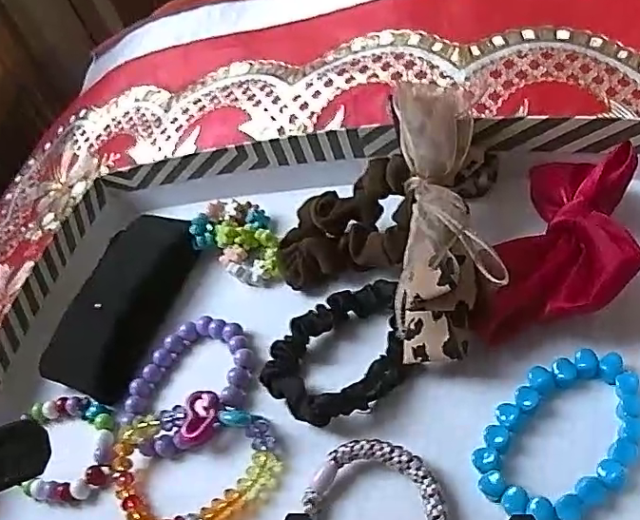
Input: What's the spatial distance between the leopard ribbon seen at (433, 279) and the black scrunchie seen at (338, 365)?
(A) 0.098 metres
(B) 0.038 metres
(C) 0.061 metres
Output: C
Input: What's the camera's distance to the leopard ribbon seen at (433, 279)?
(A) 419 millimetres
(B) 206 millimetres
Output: B
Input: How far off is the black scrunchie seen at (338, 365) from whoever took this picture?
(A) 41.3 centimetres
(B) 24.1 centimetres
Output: B
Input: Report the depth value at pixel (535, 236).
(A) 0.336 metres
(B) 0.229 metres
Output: B
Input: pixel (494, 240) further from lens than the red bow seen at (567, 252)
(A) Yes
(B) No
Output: A
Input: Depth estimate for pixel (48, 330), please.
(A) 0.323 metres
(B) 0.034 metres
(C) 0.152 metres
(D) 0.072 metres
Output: A
